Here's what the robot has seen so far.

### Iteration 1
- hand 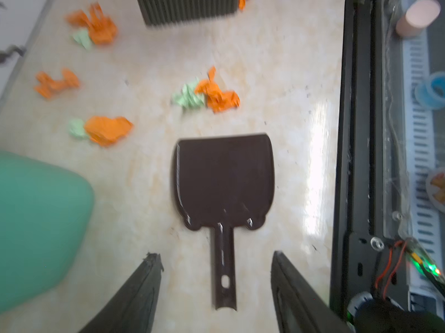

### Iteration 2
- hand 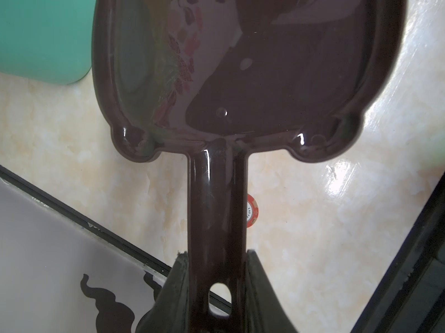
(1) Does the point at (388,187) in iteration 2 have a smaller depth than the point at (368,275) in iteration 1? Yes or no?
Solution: Yes
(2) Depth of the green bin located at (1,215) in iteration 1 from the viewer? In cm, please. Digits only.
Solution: 17.6
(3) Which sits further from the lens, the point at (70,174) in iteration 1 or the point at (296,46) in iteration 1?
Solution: point at (296,46) in iteration 1
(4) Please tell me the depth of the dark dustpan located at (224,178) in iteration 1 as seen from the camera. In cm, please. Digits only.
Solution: 31.4
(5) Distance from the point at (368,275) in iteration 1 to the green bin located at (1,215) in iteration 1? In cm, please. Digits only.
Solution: 44.5
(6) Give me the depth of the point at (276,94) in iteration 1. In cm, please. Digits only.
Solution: 34.0
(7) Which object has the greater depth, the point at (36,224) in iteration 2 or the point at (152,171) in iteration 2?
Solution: point at (36,224) in iteration 2
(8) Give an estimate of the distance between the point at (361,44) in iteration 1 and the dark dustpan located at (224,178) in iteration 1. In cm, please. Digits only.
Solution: 34.2
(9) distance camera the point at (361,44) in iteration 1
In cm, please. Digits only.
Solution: 34.5
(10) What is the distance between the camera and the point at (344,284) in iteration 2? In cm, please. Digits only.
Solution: 20.9
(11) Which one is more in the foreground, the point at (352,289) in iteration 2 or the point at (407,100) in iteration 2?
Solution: point at (407,100) in iteration 2
